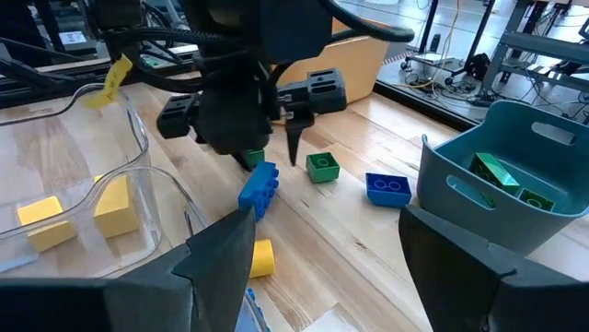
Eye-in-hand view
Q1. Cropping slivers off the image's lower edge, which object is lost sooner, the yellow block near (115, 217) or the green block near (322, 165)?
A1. the yellow block

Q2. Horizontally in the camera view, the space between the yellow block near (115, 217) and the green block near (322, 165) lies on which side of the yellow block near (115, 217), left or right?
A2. right

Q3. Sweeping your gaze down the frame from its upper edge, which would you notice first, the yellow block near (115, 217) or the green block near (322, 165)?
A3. the green block

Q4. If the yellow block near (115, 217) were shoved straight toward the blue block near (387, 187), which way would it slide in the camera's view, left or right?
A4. right

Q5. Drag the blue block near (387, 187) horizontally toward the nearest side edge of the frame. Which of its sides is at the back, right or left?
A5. left

